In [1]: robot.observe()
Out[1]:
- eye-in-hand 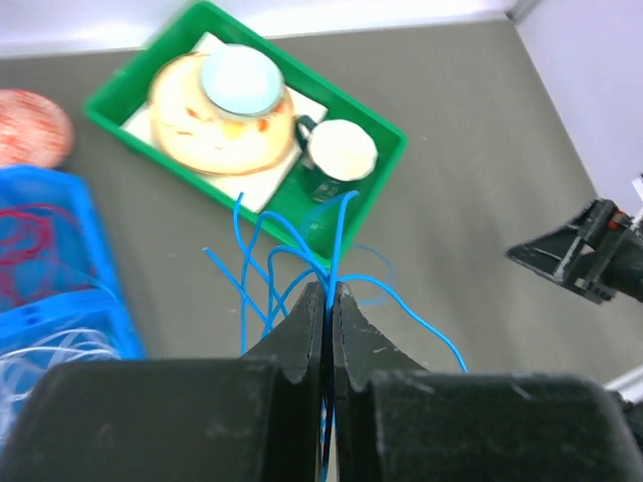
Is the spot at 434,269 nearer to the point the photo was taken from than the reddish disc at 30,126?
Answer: No
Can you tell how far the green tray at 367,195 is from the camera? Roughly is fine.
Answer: Roughly 55 cm
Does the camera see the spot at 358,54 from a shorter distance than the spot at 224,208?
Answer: No
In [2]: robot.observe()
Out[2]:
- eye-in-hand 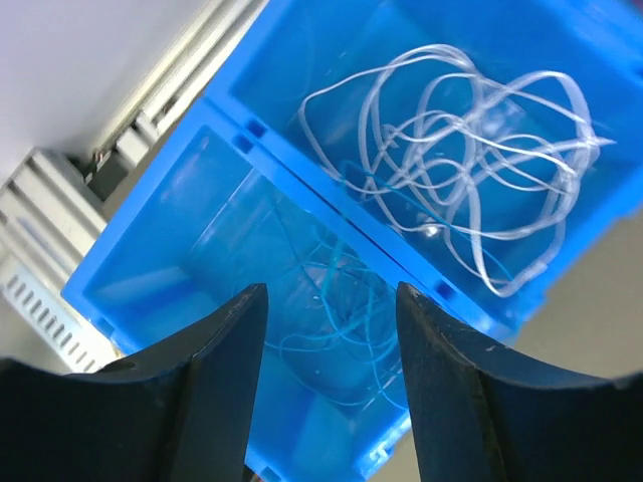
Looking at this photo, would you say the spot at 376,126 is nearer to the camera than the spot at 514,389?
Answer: No
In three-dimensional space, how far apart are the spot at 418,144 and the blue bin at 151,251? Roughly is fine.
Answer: Roughly 21 cm
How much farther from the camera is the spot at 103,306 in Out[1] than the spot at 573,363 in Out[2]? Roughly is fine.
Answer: 10 cm
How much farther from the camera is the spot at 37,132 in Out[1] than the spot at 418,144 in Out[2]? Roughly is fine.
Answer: 19 cm
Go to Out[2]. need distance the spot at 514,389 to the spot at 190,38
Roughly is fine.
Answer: Roughly 40 cm
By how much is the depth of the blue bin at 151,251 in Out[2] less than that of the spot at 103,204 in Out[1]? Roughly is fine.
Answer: 23 cm
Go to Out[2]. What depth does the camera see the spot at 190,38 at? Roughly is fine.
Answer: Roughly 36 cm
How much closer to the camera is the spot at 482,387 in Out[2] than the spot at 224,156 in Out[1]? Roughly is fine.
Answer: 48 cm
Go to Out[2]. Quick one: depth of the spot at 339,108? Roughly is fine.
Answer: Roughly 31 cm
